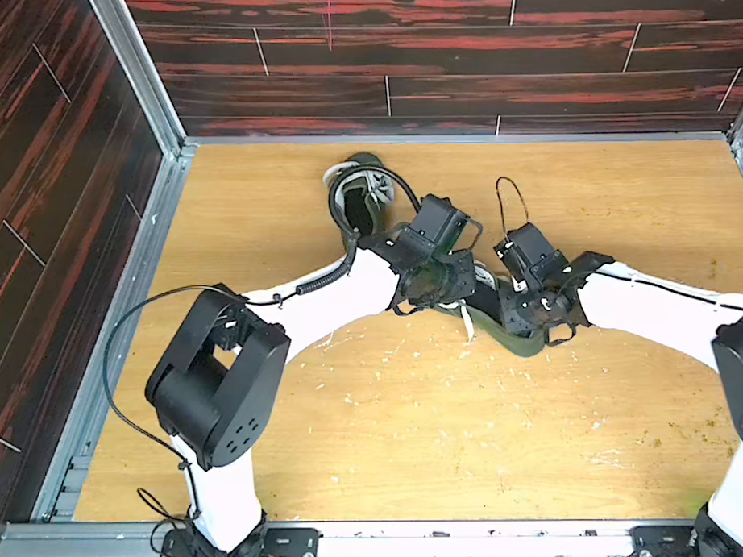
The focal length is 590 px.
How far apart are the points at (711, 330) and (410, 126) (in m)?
0.819
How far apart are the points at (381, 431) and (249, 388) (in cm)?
44.2
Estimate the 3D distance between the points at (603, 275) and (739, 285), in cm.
51.2
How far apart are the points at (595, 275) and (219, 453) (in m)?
0.417
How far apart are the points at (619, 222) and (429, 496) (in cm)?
57.9
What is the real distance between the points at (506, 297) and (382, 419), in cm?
25.9
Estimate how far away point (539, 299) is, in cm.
69.8
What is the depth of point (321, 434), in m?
0.858
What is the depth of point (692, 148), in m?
1.213
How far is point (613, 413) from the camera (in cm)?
87.7
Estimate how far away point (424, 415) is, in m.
0.872
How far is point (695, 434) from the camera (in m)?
0.856
